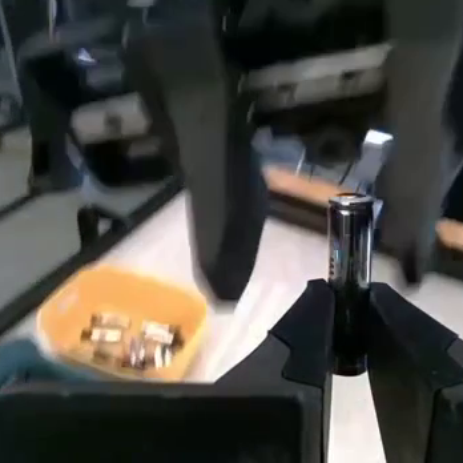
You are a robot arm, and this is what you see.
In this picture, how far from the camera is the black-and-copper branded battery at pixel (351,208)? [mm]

I'd say 98 mm.

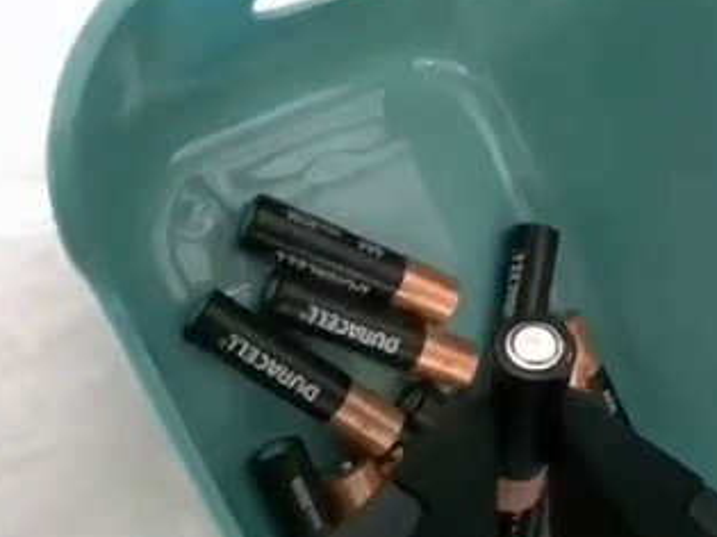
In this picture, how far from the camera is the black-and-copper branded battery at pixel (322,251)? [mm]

I'd say 130 mm.

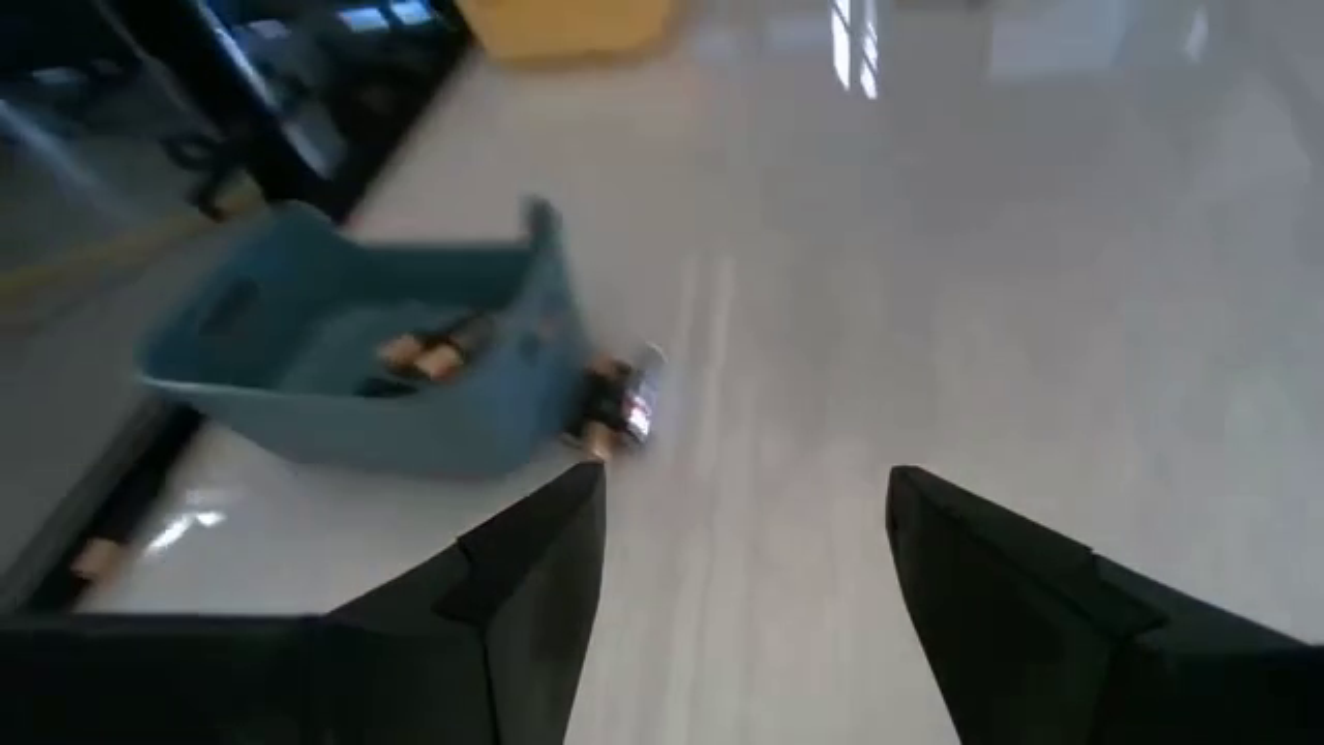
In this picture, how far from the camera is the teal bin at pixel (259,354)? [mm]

I'd say 302 mm.

